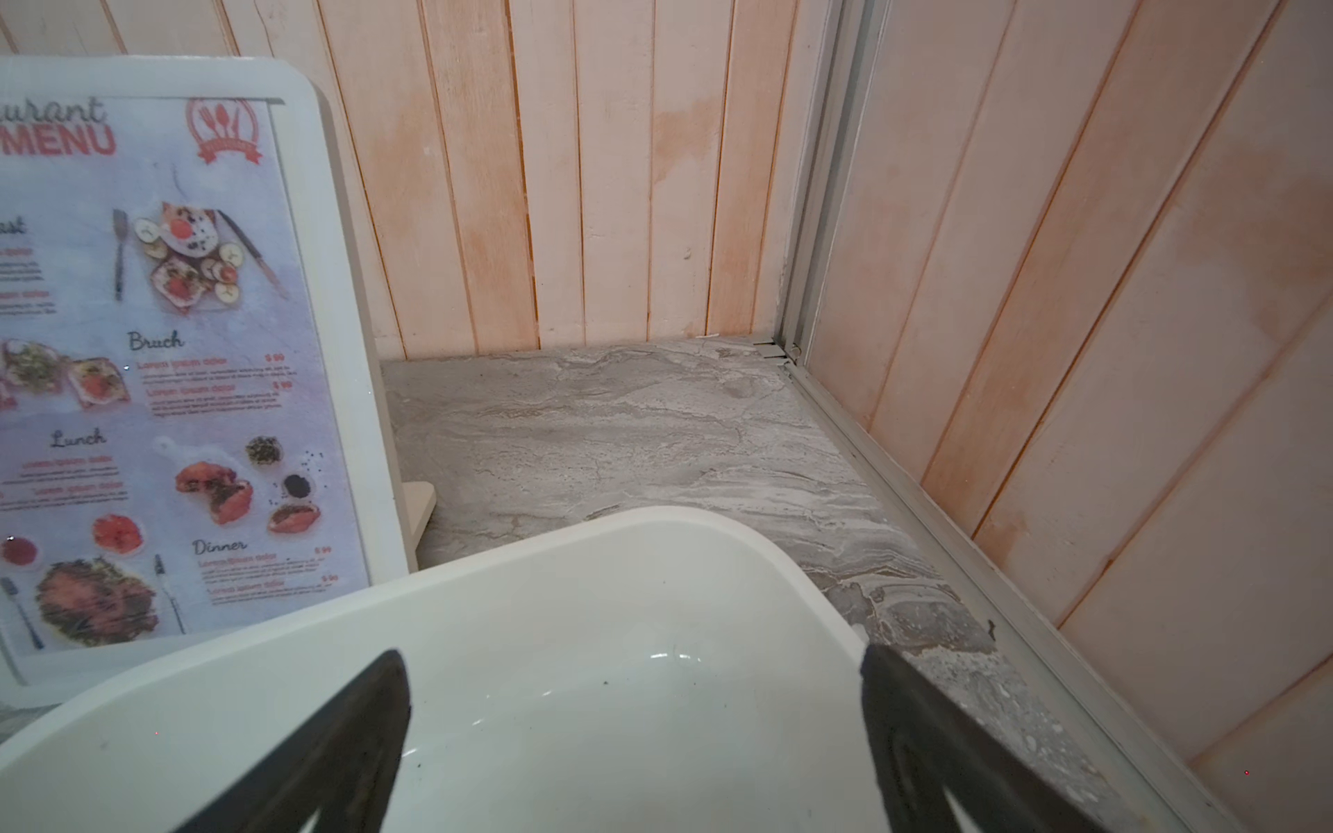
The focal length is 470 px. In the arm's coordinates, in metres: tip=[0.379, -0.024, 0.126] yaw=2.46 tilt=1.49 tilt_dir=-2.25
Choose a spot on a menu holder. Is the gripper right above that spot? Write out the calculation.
Menu holder: at (205, 498)
Where the gripper would land: below the picture
Error right in the picture ≈ -0.174 m
Error up in the picture ≈ 0.086 m
Picture right, in the arm's axes = (cos(yaw), sin(yaw)) = (cos(2.46), sin(2.46)) = (-0.777, 0.630)
Picture up, in the arm's axes = (-sin(yaw), cos(yaw)) = (-0.630, -0.777)
Move = error right × picture right + error up × picture up = -0.174 × (-0.777, 0.630) + 0.086 × (-0.630, -0.777) = (0.081, -0.176) m
New position = tip + move = (0.379, -0.024) + (0.081, -0.176) = (0.460, -0.200) m
Length of the move = √(0.081² + (-0.176)²) = 0.194 m
Lined up (within 0.02 m)? 0.194 ≥ 0.02, so no
